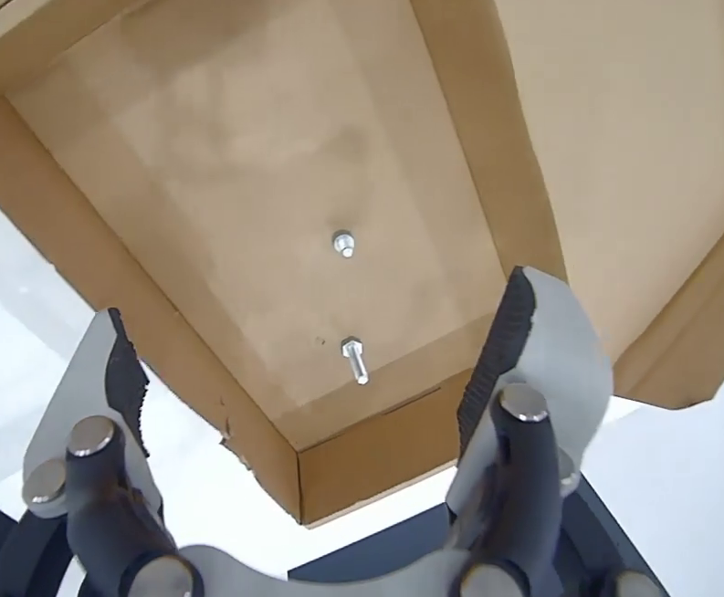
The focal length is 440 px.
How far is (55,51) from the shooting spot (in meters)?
0.191

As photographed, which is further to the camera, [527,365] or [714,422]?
[714,422]

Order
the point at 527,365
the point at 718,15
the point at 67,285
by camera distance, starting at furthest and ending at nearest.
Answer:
the point at 718,15
the point at 67,285
the point at 527,365

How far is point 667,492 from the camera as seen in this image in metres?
1.837

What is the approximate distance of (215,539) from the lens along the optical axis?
1.312 ft

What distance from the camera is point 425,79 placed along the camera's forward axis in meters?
0.241

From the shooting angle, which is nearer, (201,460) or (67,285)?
(67,285)

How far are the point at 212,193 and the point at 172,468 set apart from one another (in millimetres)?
232

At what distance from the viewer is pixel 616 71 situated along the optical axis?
0.218m

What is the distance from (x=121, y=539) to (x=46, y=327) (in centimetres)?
13.6

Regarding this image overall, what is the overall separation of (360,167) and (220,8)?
105 millimetres

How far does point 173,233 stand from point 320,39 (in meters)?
0.133

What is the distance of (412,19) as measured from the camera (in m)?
0.225

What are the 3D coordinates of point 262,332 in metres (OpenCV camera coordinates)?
(-0.070, 0.023, 0.295)

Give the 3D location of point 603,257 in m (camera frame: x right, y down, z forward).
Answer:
(0.134, -0.023, 0.251)

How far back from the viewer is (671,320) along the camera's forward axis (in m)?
0.304

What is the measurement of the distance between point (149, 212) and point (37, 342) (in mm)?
122

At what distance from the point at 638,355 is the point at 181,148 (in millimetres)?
310

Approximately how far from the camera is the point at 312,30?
0.712 ft

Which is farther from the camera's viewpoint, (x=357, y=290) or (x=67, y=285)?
(x=357, y=290)

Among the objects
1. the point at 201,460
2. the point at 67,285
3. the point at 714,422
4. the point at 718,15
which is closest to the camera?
the point at 67,285

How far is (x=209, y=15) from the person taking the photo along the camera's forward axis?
8.04 inches

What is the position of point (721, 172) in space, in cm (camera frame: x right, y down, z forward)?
(25.6, -9.0, 31.3)
